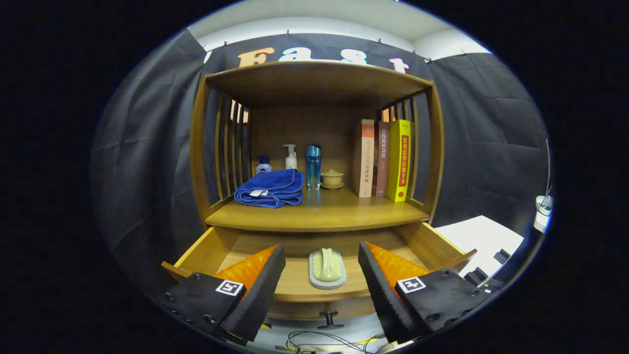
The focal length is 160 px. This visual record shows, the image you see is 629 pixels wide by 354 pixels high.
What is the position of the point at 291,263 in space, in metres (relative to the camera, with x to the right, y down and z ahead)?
(-0.064, 0.216, 0.332)

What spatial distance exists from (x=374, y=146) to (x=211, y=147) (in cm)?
84.4

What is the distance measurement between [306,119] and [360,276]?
62.1 cm

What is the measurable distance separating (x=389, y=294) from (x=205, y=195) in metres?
0.389

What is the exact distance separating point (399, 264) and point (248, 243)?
42.1cm

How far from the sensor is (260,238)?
1.412 ft

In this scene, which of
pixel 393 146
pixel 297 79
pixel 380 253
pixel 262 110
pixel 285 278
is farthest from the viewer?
pixel 262 110

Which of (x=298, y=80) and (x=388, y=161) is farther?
(x=388, y=161)

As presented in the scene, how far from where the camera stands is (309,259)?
33.2 centimetres

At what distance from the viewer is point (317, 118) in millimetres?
591

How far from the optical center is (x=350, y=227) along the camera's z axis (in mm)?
305

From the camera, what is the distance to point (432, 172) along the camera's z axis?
1.006ft

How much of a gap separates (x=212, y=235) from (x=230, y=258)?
94 millimetres

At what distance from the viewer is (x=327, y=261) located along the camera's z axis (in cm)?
29.1

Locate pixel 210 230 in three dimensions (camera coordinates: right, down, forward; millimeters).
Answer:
(-240, 120, 285)

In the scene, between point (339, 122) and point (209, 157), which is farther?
point (209, 157)

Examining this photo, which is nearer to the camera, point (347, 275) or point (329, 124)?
point (347, 275)

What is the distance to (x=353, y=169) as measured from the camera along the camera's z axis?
0.604 m

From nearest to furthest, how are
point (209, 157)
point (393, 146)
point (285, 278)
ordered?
point (285, 278), point (393, 146), point (209, 157)

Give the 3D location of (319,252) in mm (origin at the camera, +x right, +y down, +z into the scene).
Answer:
(2, 178, 333)

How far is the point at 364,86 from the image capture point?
1.144 ft

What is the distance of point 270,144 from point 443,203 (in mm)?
1156

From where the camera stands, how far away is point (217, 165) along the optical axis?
36.3 centimetres
